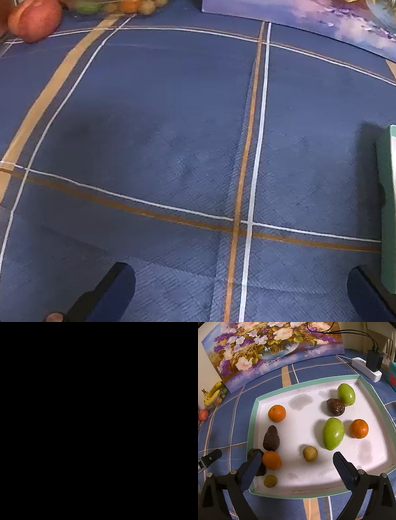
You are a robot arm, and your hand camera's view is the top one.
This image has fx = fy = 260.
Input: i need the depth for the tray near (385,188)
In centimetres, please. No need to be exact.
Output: Approx. 17cm
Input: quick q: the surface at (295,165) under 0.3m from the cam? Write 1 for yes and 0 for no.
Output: 1
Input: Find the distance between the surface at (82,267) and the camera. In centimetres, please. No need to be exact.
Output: Approx. 16cm
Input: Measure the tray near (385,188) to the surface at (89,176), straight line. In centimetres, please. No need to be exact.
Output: Approx. 24cm
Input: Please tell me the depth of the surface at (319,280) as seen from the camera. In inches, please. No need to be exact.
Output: Approx. 6in
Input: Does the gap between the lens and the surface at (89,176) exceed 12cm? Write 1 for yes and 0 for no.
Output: 1
